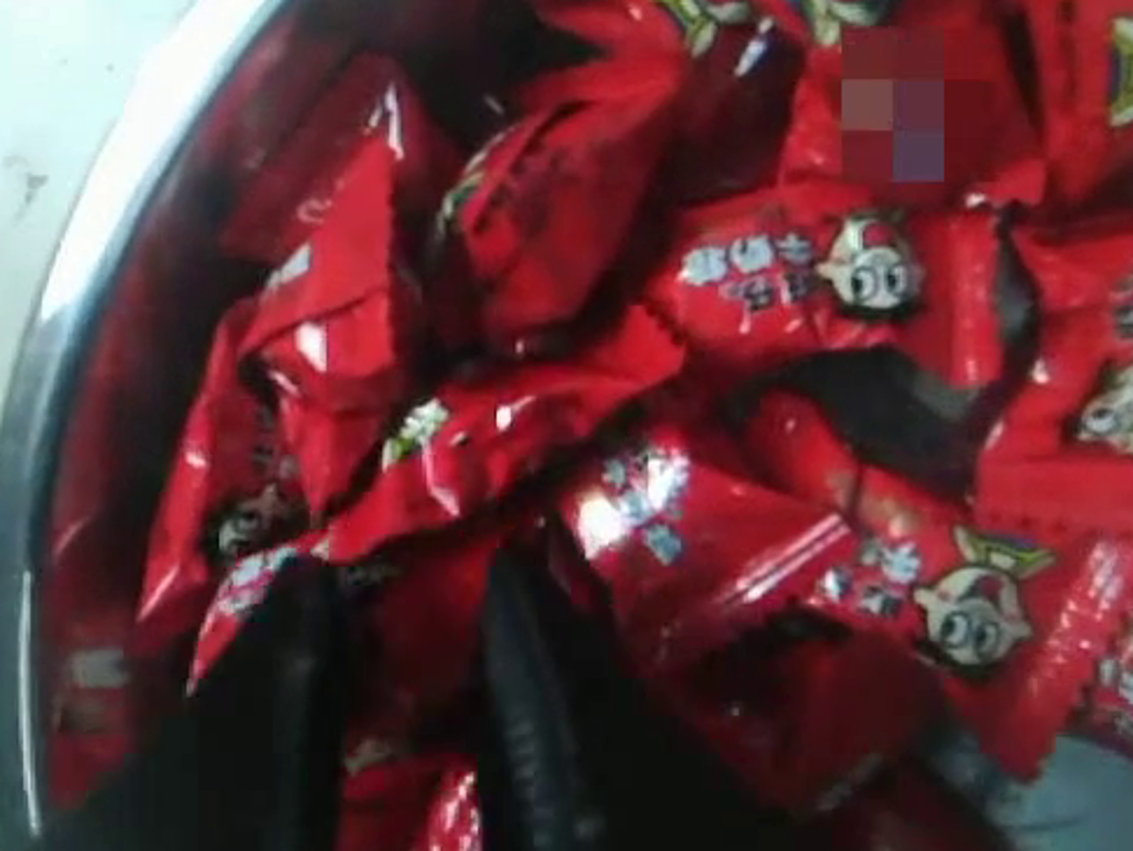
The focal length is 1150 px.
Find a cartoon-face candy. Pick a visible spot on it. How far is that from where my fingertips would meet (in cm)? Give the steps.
Where the fingertips would meet: at (413, 635), depth: about 12.0 cm
Cartoon-face candy: at (973, 607), depth: about 12.0 cm
Forward = object depth - fingertip depth = 12.0 - 12.0 = 0.0 cm
Right of the fingertips: about 5.8 cm
Down from the fingertips: about -0.3 cm
Distance = sqrt(forward^2 + right^2 + down^2) = sqrt(0.0^2 + 5.8^2 + (-0.3)^2) = 5.8 cm
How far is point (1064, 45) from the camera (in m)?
0.112
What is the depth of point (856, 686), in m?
0.123
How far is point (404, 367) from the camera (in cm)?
12.5
